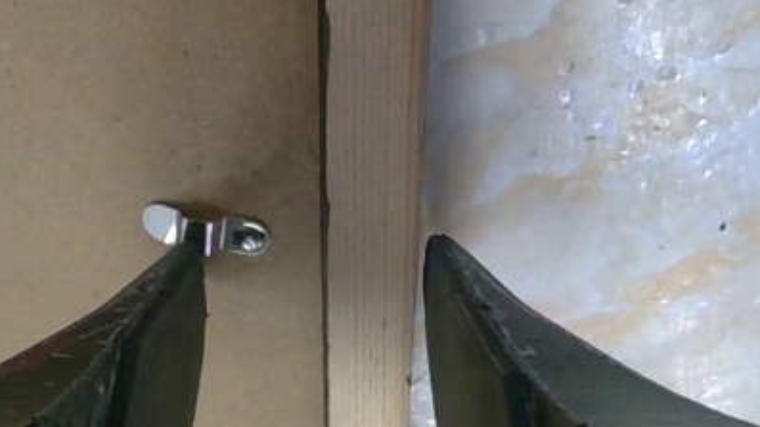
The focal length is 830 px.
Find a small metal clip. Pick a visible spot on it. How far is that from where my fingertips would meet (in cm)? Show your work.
Where the fingertips would meet: pixel (313, 254), depth ≈ 14.9 cm
Small metal clip: pixel (219, 230), depth ≈ 15.5 cm
Forward = object depth − fingertip depth = 15.5 − 14.9 = 0.6 cm
Right of the fingertips ≈ -1.8 cm
Down from the fingertips ≈ -0.3 cm
Straight-line distance = √(forward² + right² + down²) = √(0.6² + (-1.8)² + (-0.3)²) = 1.9 cm
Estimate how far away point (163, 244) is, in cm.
15.8
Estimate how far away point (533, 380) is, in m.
0.084
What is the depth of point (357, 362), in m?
0.167
